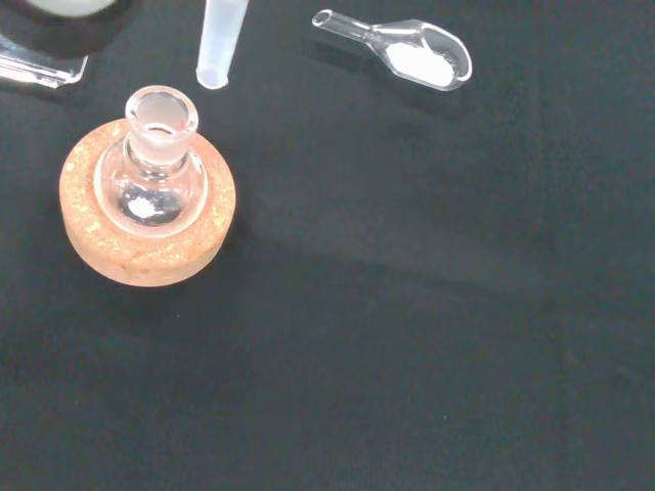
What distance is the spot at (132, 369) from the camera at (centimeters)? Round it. approx. 29 cm
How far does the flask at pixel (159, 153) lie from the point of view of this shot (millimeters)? approx. 247 mm
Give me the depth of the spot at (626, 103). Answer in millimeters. approx. 464 mm
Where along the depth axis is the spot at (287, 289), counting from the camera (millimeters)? approx. 325 mm
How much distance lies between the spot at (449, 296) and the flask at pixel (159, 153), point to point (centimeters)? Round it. approx. 19 cm
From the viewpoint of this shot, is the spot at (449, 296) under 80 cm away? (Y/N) Y
